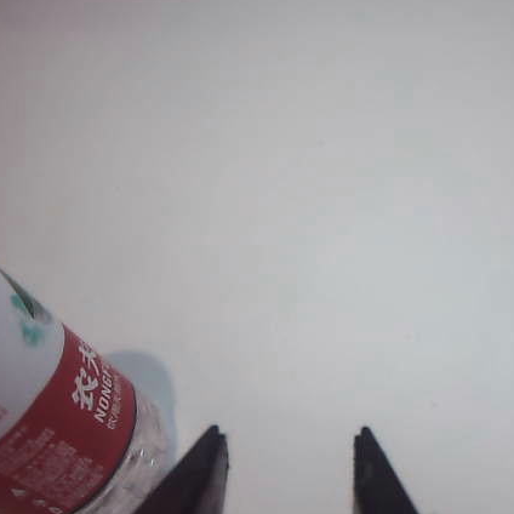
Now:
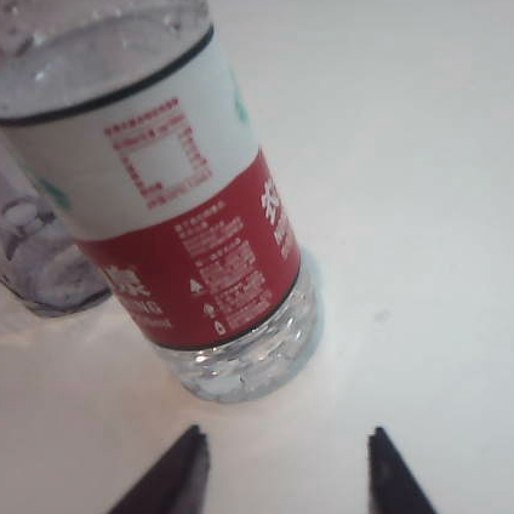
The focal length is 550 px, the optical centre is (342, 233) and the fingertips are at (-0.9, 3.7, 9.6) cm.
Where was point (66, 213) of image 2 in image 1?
out of view
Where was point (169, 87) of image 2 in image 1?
out of view
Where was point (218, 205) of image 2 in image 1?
[22, 430]
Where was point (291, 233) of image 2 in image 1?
[121, 389]
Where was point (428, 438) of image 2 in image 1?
out of view
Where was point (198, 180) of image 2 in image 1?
out of view
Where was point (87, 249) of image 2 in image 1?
out of view
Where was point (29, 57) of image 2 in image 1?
out of view
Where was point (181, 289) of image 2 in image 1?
[6, 497]
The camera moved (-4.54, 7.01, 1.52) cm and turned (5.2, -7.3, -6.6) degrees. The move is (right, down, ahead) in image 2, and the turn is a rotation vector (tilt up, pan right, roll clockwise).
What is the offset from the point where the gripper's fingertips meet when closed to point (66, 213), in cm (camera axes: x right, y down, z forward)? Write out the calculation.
Match in image 1: out of view, so can't triangulate
Depth by eye ~ 14.6 cm
Right of the camera = (x - centre x) * depth / focal length = (66 - 342) * 14.6 / 550 = -7.3 cm
Down from the camera = (y - centre y) * depth / focal length = (213 - 233) * 14.6 / 550 = -0.5 cm
Offset = (right, down, depth) - fingertips = (-7.3, -0.5, 14.6) - (-0.9, 3.7, 9.6) = (-6.4, -4.2, 5.0) cm
Between the fingers? no
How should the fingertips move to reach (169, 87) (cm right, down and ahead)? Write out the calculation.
Match in image 1: out of view, so can't triangulate
Depth by eye ~ 12.9 cm
Right of the camera = (x - centre x) * depth / focal length = (169 - 342) * 12.9 / 550 = -4.1 cm
Down from the camera = (y - centre y) * depth / focal length = (87 - 233) * 12.9 / 550 = -3.4 cm
Offset = (right, down, depth) - fingertips = (-4.1, -3.4, 12.9) - (-0.9, 3.7, 9.6) = (-3.2, -7.1, 3.3) cm
Between the fingers? no
